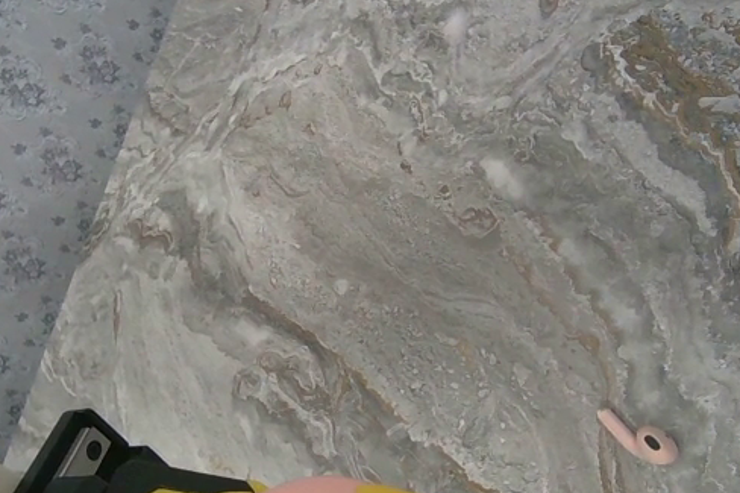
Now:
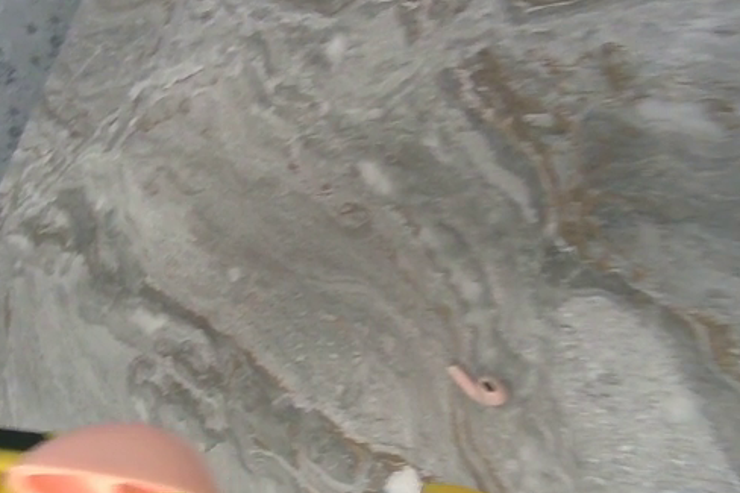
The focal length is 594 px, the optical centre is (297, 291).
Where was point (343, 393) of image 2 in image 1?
[466, 429]
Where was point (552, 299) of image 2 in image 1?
[739, 335]
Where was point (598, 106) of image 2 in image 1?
out of view
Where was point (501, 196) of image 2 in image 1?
[666, 202]
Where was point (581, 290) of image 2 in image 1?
out of view
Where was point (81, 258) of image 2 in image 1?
[184, 263]
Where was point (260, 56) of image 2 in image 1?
[366, 41]
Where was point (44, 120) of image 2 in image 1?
[147, 118]
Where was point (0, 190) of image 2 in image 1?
[107, 190]
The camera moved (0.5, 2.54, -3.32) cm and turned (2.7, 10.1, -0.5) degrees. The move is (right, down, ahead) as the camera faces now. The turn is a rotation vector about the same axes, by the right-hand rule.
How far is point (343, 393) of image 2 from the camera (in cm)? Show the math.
Match in image 1: (466, 429)
Lens distortion: small
With the camera's turn undone = (466, 429) rotated by (-2.7, -10.1, 0.5) degrees = (357, 455)
Parallax in y = 455 − 393 = 62 px
Pixels from centre = 455 − 291 = 164 px
Depth = (focal length × move down − pixels from centre × move ahead) ÷ parallax = (594 × 2.54 − 164 × (-3.32)) ÷ 62 = (1508.76 − (-544.48)) ÷ 62 = 2053.24 ÷ 62 = 33.1 cm
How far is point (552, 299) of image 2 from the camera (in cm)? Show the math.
Match in image 1: (739, 335)
Lens distortion: small
With the camera's turn undone = (739, 335) rotated by (-2.7, -10.1, 0.5) degrees = (595, 360)
Parallax in y = 360 − 299 = 61 px
Pixels from centre = 360 − 291 = 69 px
Depth = (focal length × move down − pixels from centre × move ahead) ÷ parallax = (594 × 2.54 − 69 × (-3.32)) ÷ 61 = (1508.76 − (-229.08)) ÷ 61 = 1737.84 ÷ 61 = 28.5 cm
